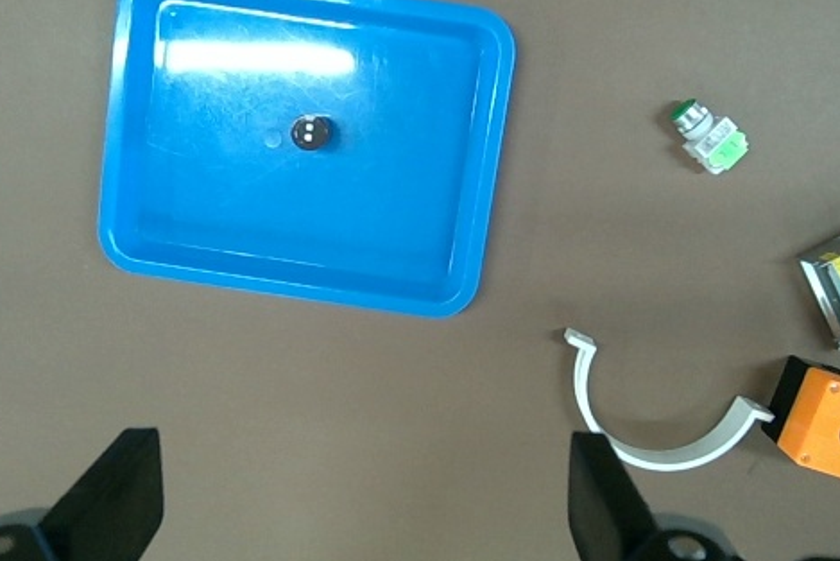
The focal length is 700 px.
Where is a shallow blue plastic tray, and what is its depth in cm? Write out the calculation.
Location: (135, 201)
Edge pixels: (109, 113), (499, 168)
Size in the image = sqrt((499 - 109)**2 + (168 - 113)**2) = 394 px
Actual size ~ 33.4 cm
Distance = focal length * actual size / size in the image = 700 * 33.4 / 394 = 59.3 cm
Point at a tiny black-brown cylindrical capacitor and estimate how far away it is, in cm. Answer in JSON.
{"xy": [312, 131], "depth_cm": 56.6}
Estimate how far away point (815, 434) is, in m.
0.576
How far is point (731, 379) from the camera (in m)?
0.634
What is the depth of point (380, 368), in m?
0.638
